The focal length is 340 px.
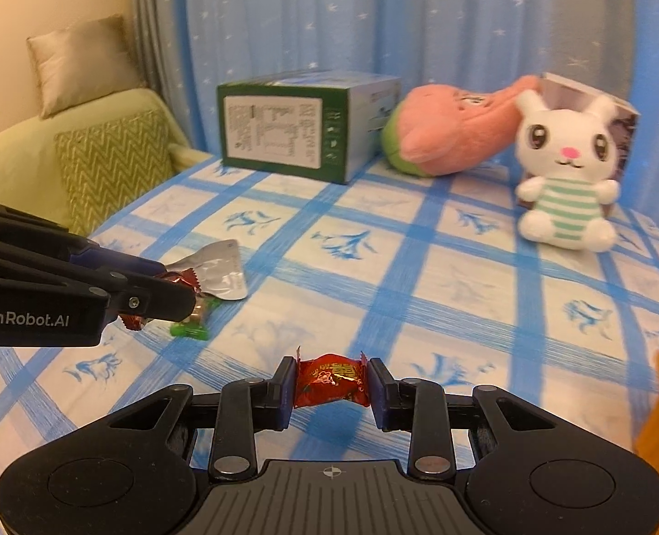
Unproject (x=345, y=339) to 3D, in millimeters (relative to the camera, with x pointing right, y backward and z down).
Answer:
(11, -238, 50)

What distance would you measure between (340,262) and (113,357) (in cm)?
20.6

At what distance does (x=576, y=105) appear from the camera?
0.294 metres

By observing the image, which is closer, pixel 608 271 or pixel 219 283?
pixel 219 283

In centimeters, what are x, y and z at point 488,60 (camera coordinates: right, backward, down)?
(31.1, -53.6, -41.2)

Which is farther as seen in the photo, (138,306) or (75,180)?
(75,180)

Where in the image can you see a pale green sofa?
[8,168]

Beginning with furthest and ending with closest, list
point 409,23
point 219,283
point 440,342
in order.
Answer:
point 409,23 → point 219,283 → point 440,342

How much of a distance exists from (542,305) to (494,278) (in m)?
0.052

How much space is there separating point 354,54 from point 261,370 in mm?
707

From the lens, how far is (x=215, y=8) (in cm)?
84.2

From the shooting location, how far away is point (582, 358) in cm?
21.2

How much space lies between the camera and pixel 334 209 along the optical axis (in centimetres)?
37.8

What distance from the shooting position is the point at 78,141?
2.654 ft

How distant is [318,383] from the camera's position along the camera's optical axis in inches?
5.01

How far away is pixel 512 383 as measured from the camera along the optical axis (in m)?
0.203

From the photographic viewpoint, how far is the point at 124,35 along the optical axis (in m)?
0.991

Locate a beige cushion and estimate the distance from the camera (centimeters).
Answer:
(84,59), 84.0 centimeters

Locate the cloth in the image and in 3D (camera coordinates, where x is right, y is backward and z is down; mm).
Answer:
(469, 288), at (119, -278, 17)

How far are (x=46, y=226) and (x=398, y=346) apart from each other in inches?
9.03

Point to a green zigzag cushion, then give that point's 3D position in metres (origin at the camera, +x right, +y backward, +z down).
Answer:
[111,163], at (-0.676, -0.885, -0.333)
